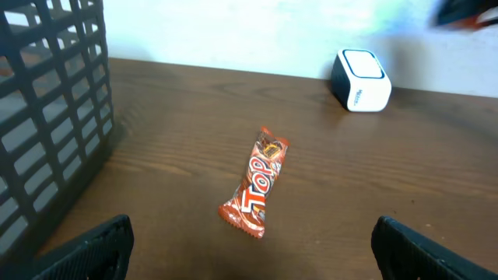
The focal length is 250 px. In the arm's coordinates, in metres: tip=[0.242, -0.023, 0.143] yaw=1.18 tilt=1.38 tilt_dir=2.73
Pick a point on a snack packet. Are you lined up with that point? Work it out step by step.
Snack packet: at (243, 211)
Spot straight below the gripper: below the picture
Gap right in the picture ≈ 0.010 m
Gap up in the picture ≈ 0.113 m
Picture right, in the arm's axes = (cos(yaw), sin(yaw)) = (cos(1.18), sin(1.18)) = (0.381, 0.925)
Picture up, in the arm's axes = (-sin(yaw), cos(yaw)) = (-0.925, 0.381)
Move = gap right × picture right + gap up × picture up = 0.010 × (0.381, 0.925) + 0.113 × (-0.925, 0.381) = (-0.101, 0.052) m
Goal = tip + move = (0.242, -0.023) + (-0.101, 0.052) = (0.141, 0.029) m
Length of the move = √((-0.101)² + 0.052²) = 0.114 m
Lined up (within 0.02 m)? 0.114 ≥ 0.02, so no
